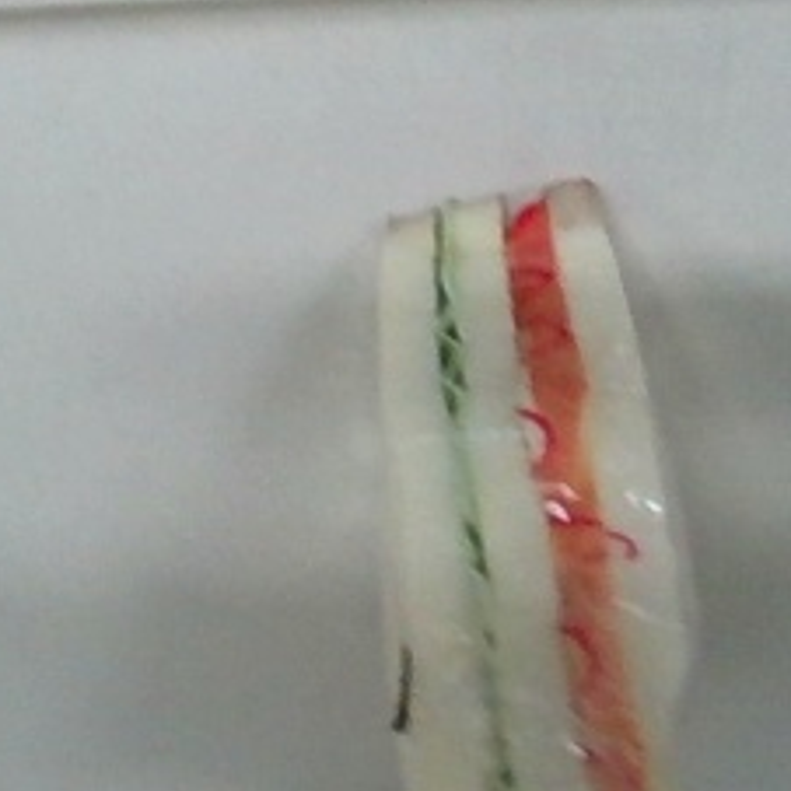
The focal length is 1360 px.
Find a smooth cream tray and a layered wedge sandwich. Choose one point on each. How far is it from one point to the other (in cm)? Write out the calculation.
Smooth cream tray: pixel (29, 302), depth ≈ 30.8 cm
Layered wedge sandwich: pixel (530, 568), depth ≈ 25.9 cm
Difference across the image ≈ 12.0 cm
Depth difference = 30.8 - 25.9 = 4.9 cm
Straight-line distance = sqrt(difference across the image^2 + depth difference^2) = sqrt(12.0^2 + 4.9^2) = 13.0 cm
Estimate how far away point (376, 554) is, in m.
0.317
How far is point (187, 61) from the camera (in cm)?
29.4
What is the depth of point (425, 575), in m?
0.262
